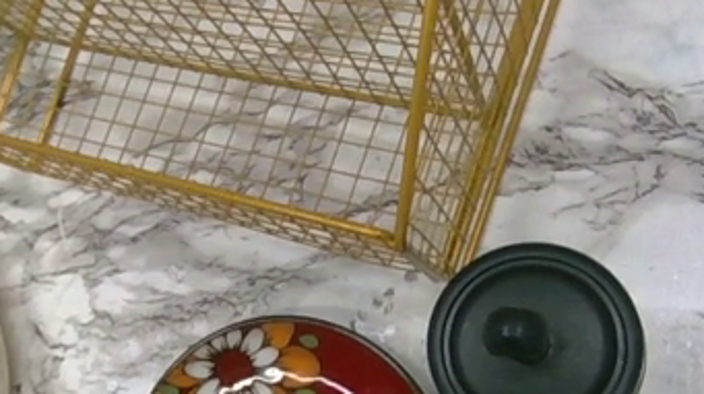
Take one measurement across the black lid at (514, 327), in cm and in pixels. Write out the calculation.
Actual size ≈ 6.1 cm
Edges: (446, 289), (634, 393)
Size in pixels = √((634 - 446)² + (393 - 289)²) = 215 px
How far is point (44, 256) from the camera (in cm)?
45.3
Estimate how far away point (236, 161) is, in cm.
41.0
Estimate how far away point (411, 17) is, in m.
0.38
